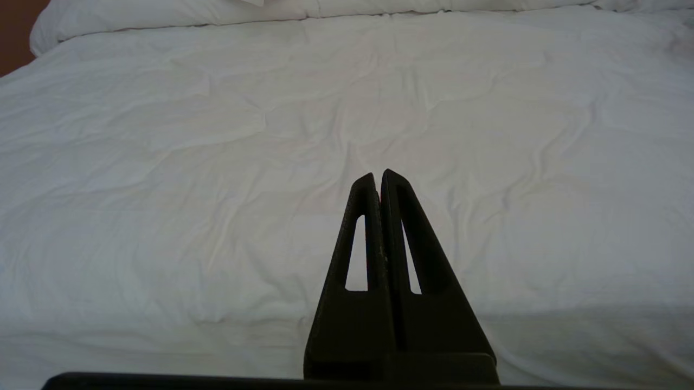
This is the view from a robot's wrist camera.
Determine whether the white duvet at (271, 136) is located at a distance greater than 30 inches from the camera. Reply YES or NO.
NO
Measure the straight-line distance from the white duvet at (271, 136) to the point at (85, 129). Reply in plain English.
The white duvet at (271, 136) and the point at (85, 129) are 13.9 inches apart.
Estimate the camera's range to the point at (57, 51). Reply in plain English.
By my estimate, the point at (57, 51) is 37.0 inches from the camera.
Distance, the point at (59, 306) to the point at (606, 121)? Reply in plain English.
As the crow flies, the point at (59, 306) to the point at (606, 121) is 34.3 inches.
